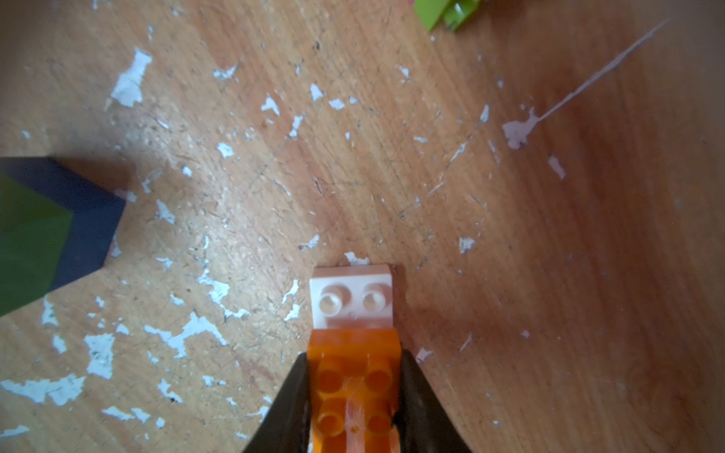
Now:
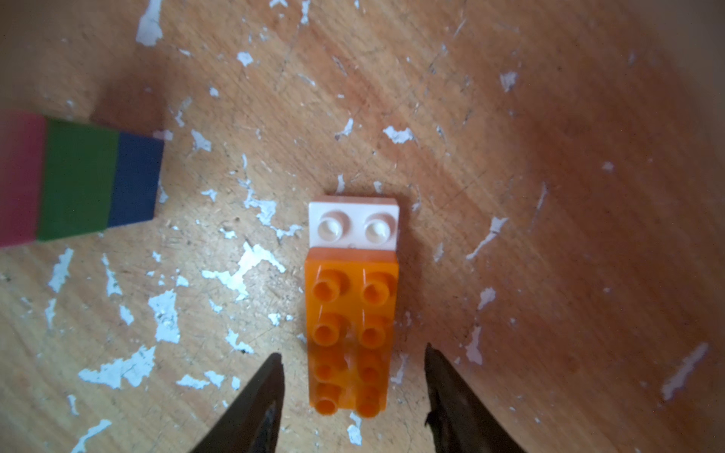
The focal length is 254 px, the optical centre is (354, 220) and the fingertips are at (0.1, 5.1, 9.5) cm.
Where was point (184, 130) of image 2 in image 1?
[148, 197]
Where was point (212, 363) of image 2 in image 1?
[140, 403]
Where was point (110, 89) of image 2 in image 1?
[74, 134]
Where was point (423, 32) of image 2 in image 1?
[402, 181]
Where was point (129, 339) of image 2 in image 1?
[59, 365]
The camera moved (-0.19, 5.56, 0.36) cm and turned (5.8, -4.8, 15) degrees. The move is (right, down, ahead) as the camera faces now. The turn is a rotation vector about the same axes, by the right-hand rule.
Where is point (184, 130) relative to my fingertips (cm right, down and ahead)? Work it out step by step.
In image 1: (148, 197)
Lens distortion: small
Without the rotation = (148, 197) rotated by (-5.8, 4.8, -15) degrees = (184, 272)
Parallax in y = 272 − 130 = 142 px
Pixels from centre = 272 − 220 = 52 px
Depth = (focal length × move down − pixels from centre × move ahead) ÷ parallax = (254 × 5.56 − 52 × 0.36) ÷ 142 = (1412.24 − 18.72) ÷ 142 = 1393.52 ÷ 142 = 9.8 cm
Right of the camera ≈ -6.6 cm
Down from the camera ≈ -3.2 cm
From the fingertips = (right, down, depth) − fingertips = (-6.6, -3.2, 9.8) − (0.1, 5.1, 9.5) = (-6.7, -8.3, 0.3) cm
Between the fingers? no
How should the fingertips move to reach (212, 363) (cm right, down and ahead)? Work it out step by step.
In image 1: (140, 403)
Lens distortion: small
Without the rotation = (140, 403) rotated by (-5.8, 4.8, -15) degrees = (215, 482)
Parallax in y = 482 − 363 = 119 px
Pixels from centre = 482 − 220 = 262 px
Depth = (focal length × move down − pixels from centre × move ahead) ÷ parallax = (254 × 5.56 − 262 × 0.36) ÷ 119 = (1412.24 − 94.32) ÷ 119 = 1317.92 ÷ 119 = 11.1 cm
Right of the camera ≈ -6.2 cm
Down from the camera ≈ 5.8 cm
From the fingertips = (right, down, depth) − fingertips = (-6.2, 5.8, 11.1) − (0.1, 5.1, 9.5) = (-6.3, 0.7, 1.6) cm
Between the fingers? no
